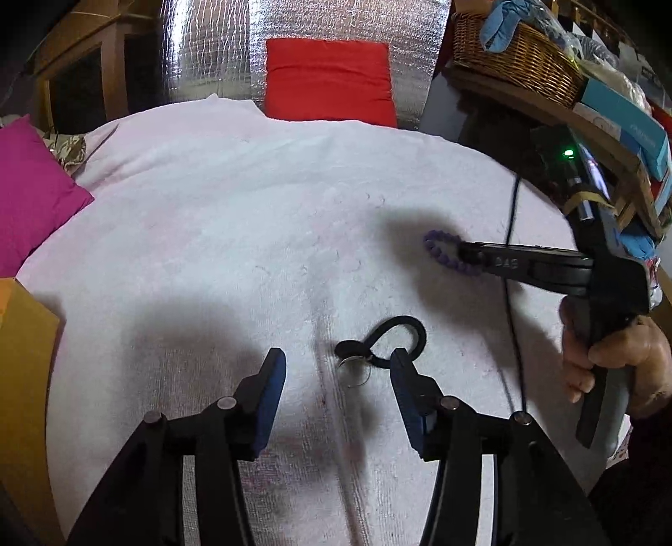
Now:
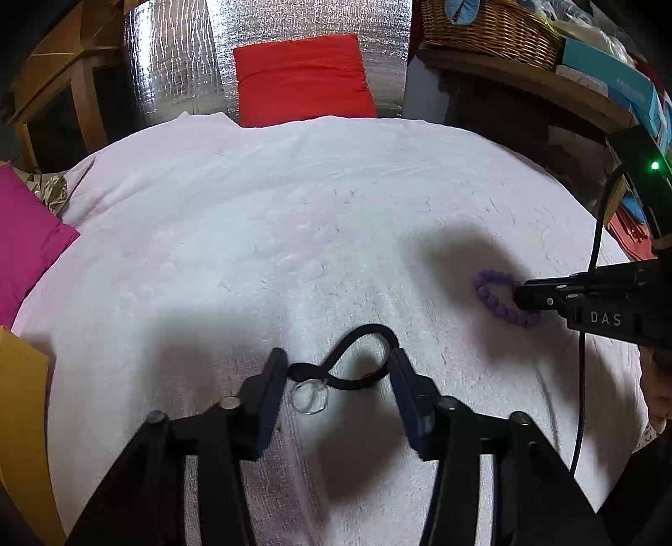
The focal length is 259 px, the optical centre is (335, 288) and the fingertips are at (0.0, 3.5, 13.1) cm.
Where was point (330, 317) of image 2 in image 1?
[368, 306]
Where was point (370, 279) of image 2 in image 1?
[403, 277]
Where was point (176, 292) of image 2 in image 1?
[200, 271]
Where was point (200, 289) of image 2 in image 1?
[228, 271]
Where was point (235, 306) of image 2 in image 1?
[270, 289]
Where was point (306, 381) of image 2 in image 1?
[350, 358]
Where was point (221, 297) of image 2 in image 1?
[259, 279]
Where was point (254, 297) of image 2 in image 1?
[291, 283]
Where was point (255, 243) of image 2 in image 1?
[291, 233]
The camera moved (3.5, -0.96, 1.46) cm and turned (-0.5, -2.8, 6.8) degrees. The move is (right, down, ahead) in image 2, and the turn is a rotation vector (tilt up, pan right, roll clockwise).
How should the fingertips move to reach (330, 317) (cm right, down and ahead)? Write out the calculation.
In image 1: (368, 306)
Lens distortion: small
With the camera's turn undone = (368, 306) rotated by (0.5, 2.8, -6.8) degrees = (383, 299)
Parallax in x = 383 − 330 = 53 px
Pixels from centre = 383 − 335 = 48 px
Depth = (focal length × move right − pixels from centre × move ahead) / parallax = (259 × 3.5 − 48 × 1.46) / 53 = (906.5 − 70.08) / 53 = 836.42 / 53 = 15.8 cm
Right of the camera = (x − centre x) × depth / focal length = (330 − 335) × 15.8 / 259 = -0.3 cm
Down from the camera = (y − centre y) × depth / focal length = (317 − 288) × 15.8 / 259 = 1.8 cm
From the fingertips = (right, down, depth) − fingertips = (-0.3, 1.8, 15.8) − (0.0, 3.5, 13.1) = (-0.3, -1.7, 2.7) cm
Would the fingertips close on that exact spot? no
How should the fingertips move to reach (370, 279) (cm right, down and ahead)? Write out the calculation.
In image 1: (403, 277)
Lens distortion: small
With the camera's turn undone = (403, 277) rotated by (0.5, 2.8, -6.8) degrees = (415, 266)
Parallax in x = 415 − 370 = 45 px
Pixels from centre = 415 − 335 = 80 px
Depth = (focal length × move right − pixels from centre × move ahead) / parallax = (259 × 3.5 − 80 × 1.46) / 45 = (906.5 − 116.8) / 45 = 789.7 / 45 = 17.5 cm
Right of the camera = (x − centre x) × depth / focal length = (370 − 335) × 17.5 / 259 = 2.4 cm
Down from the camera = (y − centre y) × depth / focal length = (279 − 288) × 17.5 / 259 = -0.6 cm
From the fingertips = (right, down, depth) − fingertips = (2.4, -0.6, 17.5) − (0.0, 3.5, 13.1) = (2.4, -4.1, 4.4) cm
Would the fingertips close on that exact spot? no
